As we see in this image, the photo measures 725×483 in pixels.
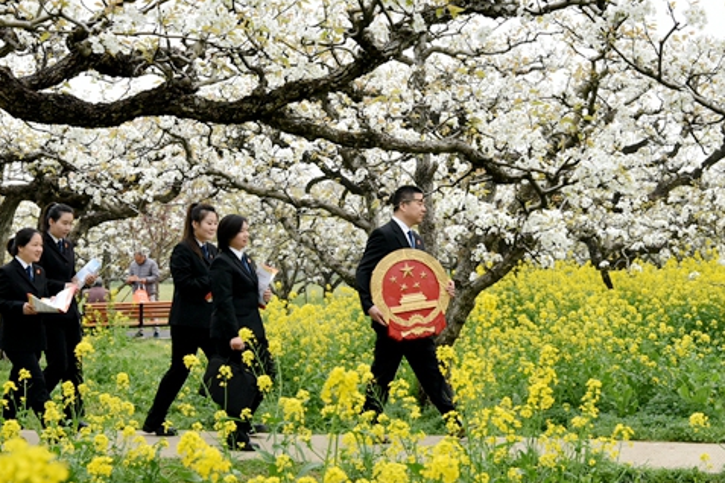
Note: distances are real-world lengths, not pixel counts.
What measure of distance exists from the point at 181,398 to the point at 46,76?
3.79 meters

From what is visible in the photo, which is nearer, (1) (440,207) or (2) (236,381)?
(2) (236,381)

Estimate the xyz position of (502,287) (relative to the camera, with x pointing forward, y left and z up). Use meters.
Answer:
(15.37, -2.23, -0.74)

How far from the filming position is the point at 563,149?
9404mm

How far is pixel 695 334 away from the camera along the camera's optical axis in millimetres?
11035

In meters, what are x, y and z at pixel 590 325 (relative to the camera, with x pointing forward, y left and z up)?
(9.73, -2.31, -0.86)

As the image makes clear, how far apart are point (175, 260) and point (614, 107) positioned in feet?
28.1

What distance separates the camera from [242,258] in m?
7.49

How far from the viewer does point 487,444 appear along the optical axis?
194 inches

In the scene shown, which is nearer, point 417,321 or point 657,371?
point 417,321

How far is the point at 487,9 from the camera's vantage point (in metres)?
6.88

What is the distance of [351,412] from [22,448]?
3628 mm

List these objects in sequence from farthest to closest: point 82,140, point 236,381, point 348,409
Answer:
point 82,140, point 236,381, point 348,409

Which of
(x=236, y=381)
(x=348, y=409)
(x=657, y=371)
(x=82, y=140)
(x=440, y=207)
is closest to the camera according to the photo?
(x=348, y=409)

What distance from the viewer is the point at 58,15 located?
18.9ft

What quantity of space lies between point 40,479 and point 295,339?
9327 mm

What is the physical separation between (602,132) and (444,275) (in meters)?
4.68

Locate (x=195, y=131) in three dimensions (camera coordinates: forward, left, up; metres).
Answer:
(13.52, 2.30, 1.53)

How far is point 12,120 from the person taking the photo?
14.5 m

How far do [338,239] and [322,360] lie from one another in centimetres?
1497

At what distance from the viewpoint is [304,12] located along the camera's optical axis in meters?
9.40

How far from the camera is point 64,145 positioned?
549 inches
